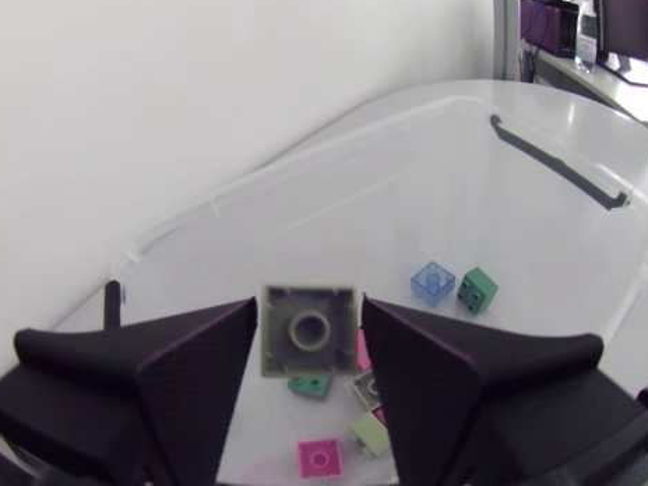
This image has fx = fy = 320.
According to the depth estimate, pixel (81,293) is 0.376 meters from the camera.
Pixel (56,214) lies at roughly 0.309 meters from the camera.
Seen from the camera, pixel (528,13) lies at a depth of 0.788 meters.
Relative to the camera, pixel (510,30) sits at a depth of 0.564 meters.
